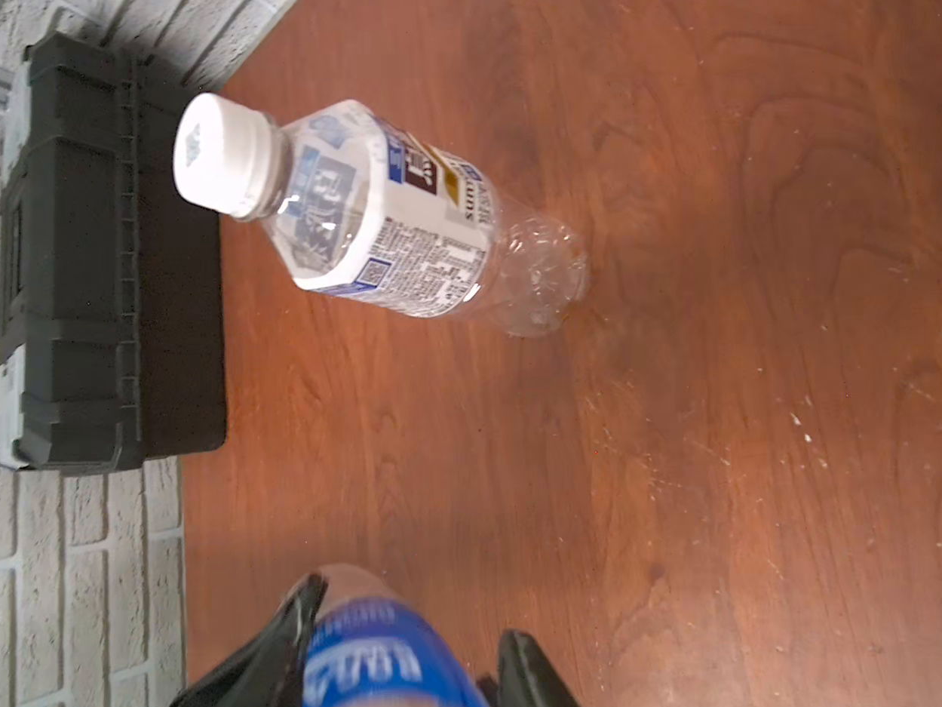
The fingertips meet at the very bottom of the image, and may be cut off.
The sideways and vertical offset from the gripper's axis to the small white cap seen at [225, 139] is 52 mm to the left and 80 mm up.
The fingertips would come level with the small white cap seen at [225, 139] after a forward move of 94 mm.
